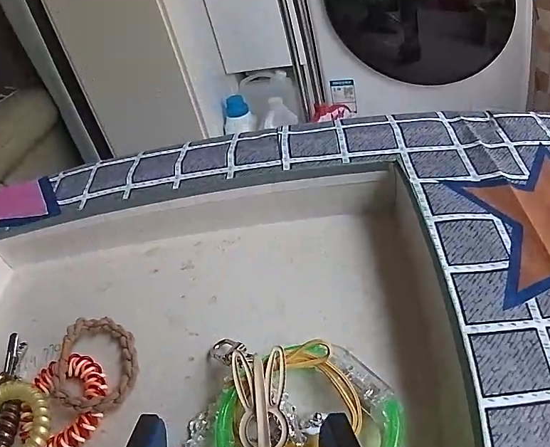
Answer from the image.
Operator: Could you estimate how far the spot at [260, 419] is from the camera?
Robot: 15.3cm
Operator: How far does the camera sit from the spot at [123, 413]?
Robot: 18.7cm
Operator: What's the camera's distance to the spot at [246, 386]?
Robot: 16.6cm
